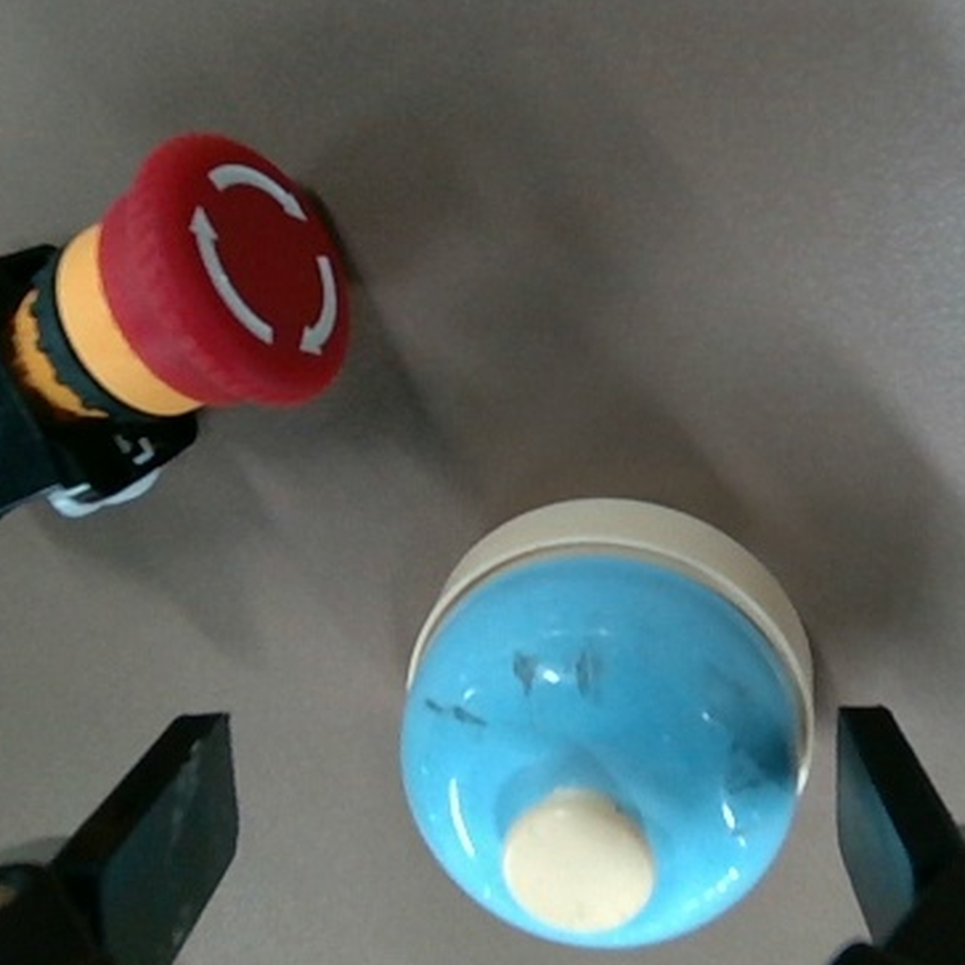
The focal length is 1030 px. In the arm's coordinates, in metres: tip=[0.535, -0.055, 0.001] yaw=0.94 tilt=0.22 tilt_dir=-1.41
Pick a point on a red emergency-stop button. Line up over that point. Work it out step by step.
Red emergency-stop button: pixel (216, 255)
Spot straight below the gripper: (534, 727)
Gap right in the image: about -0.035 m
Gap up in the image: about 0.080 m
Image right, in the arm's axes = (cos(yaw), sin(yaw)) = (cos(0.94), sin(0.94)) = (0.590, 0.808)
Image up, in the arm's axes = (-sin(yaw), cos(yaw)) = (-0.808, 0.590)
Move = gap right * image right + gap up * image up = -0.035 * (0.590, 0.808) + 0.080 * (-0.808, 0.590) = (-0.085, 0.019) m
Target = tip + move = (0.535, -0.055) + (-0.085, 0.019) = (0.450, -0.036) m
Distance to move = sqrt((-0.085)^2 + 0.019^2) = 0.087 m
Lined up before moving (within 0.02 m)? 0.087 >= 0.02, so no
